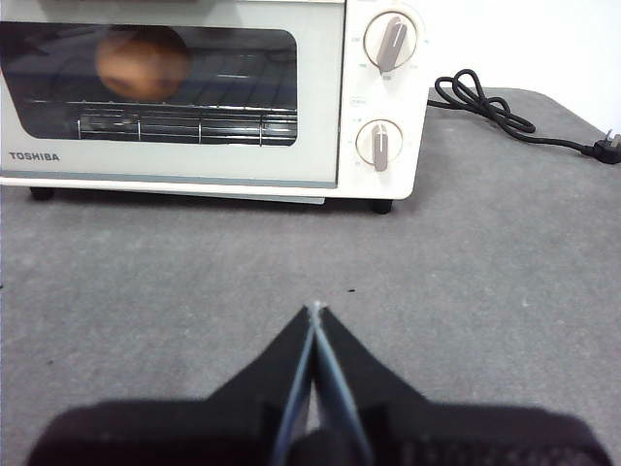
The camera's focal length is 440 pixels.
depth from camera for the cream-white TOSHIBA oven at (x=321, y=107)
33.8 cm
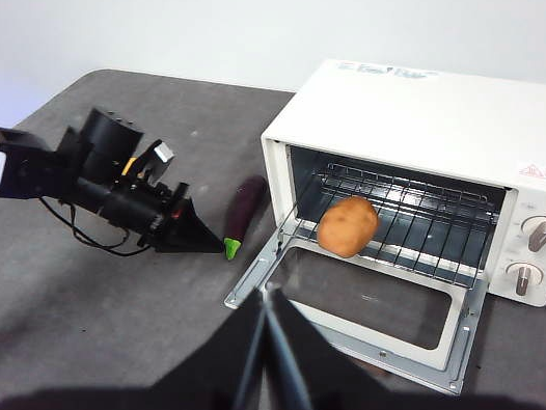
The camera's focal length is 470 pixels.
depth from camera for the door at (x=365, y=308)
62.5 cm
